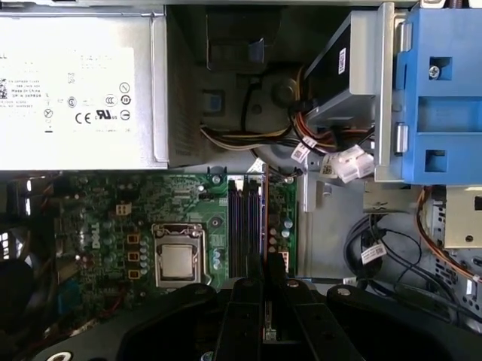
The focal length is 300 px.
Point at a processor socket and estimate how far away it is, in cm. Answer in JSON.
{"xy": [179, 242], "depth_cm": 29.7}
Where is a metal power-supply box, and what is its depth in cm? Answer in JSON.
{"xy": [98, 89], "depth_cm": 14.9}
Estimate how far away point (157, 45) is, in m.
0.15
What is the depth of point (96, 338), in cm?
8.0
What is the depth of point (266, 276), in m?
0.14
